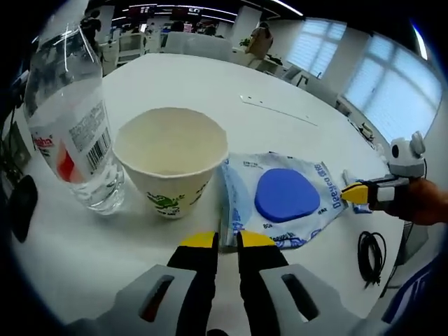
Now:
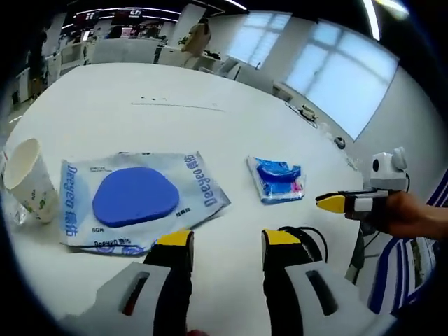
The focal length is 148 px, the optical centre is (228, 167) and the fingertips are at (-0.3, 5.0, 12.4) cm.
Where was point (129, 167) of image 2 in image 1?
[280, 168]
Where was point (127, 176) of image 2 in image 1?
[280, 176]
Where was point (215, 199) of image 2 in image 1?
[340, 203]
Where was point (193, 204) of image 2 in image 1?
[327, 206]
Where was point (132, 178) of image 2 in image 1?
[284, 179]
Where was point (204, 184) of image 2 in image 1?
[333, 190]
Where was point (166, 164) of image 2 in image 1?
[304, 169]
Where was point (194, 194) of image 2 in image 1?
[327, 197]
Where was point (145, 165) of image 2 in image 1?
[291, 168]
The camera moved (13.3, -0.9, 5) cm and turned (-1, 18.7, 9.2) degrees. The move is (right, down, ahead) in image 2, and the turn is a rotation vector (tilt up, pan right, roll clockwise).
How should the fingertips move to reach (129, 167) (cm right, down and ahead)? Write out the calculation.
Same point in image 1: (280, 168)
Lens distortion: too large to triangulate
Depth ≈ 16.3 cm
Right of the camera ≈ -12.9 cm
Down from the camera ≈ 0.1 cm
Offset = (right, down, depth) − fingertips = (-12.9, 0.1, 16.3) − (-0.3, 5.0, 12.4) = (-12.6, -4.9, 3.9) cm
Between the fingers? no
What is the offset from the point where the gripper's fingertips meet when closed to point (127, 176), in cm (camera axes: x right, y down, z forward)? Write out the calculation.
Same point in image 1: (280, 176)
Lens distortion: too large to triangulate
Depth ≈ 15.3 cm
Right of the camera ≈ -12.6 cm
Down from the camera ≈ 1.1 cm
Offset = (right, down, depth) − fingertips = (-12.6, 1.1, 15.3) − (-0.3, 5.0, 12.4) = (-12.3, -3.9, 2.9) cm
Between the fingers? no
